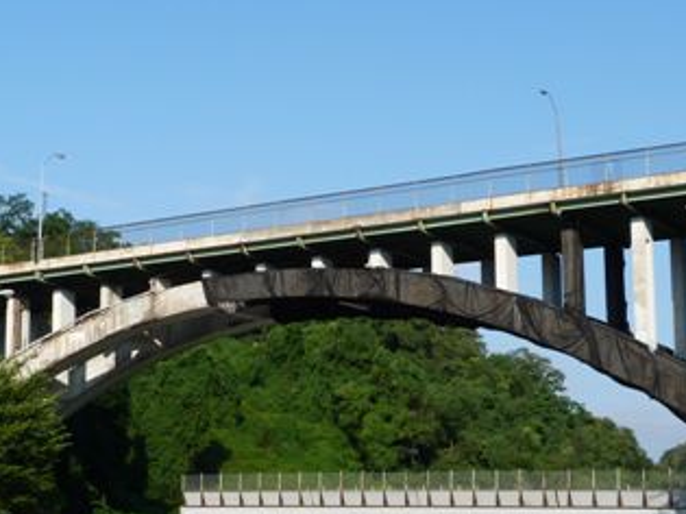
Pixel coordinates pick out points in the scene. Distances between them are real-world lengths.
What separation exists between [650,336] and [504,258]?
6.88 m

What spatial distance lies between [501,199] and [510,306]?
3910 mm

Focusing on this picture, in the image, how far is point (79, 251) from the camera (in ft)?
221

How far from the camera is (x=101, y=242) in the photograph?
67573 mm

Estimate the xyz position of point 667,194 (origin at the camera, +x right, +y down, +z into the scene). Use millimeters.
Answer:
(10977, -2094, 49770)

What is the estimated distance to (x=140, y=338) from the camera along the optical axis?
7007 centimetres

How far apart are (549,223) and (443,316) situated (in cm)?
592

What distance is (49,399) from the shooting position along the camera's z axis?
58191mm

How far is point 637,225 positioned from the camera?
1985 inches

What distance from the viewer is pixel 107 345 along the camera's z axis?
67101 mm

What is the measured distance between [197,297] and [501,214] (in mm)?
15316

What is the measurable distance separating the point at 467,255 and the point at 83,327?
1839 cm

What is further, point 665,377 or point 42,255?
point 42,255

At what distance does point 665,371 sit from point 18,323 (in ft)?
109

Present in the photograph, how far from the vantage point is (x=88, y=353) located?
67.1 meters

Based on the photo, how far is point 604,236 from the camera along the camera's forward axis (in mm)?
54459

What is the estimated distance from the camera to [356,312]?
6165 cm

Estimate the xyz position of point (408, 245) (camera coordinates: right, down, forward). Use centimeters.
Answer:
(262, -48, 5883)

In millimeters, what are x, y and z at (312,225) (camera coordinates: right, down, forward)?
(-1245, -1281, 59406)

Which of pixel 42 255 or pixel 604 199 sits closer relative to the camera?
pixel 604 199
